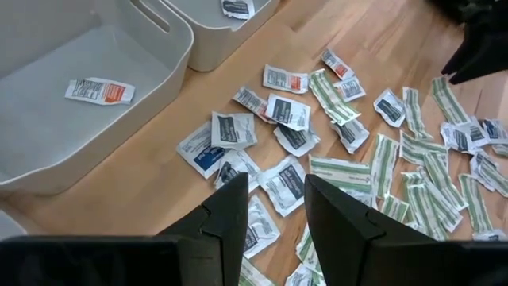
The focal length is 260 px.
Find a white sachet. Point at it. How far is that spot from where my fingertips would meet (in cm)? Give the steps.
Where the fingertips would meet: at (279, 190), depth ~ 11.0 cm
White sachet: at (288, 111), depth ~ 32.1 cm
Forward = object depth - fingertip depth = 32.1 - 11.0 = 21.1 cm
Right of the fingertips ~ 3.1 cm
Down from the fingertips ~ -6.1 cm
Straight-line distance = sqrt(forward**2 + right**2 + down**2) = sqrt(21.1**2 + 3.1**2 + (-6.1)**2) = 22.2 cm
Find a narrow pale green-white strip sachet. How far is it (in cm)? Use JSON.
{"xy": [383, 160], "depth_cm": 34.1}
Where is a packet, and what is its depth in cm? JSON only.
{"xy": [96, 90], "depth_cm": 26.6}
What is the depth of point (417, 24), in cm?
48.2
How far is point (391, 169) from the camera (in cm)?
34.0
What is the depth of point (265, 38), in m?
0.363
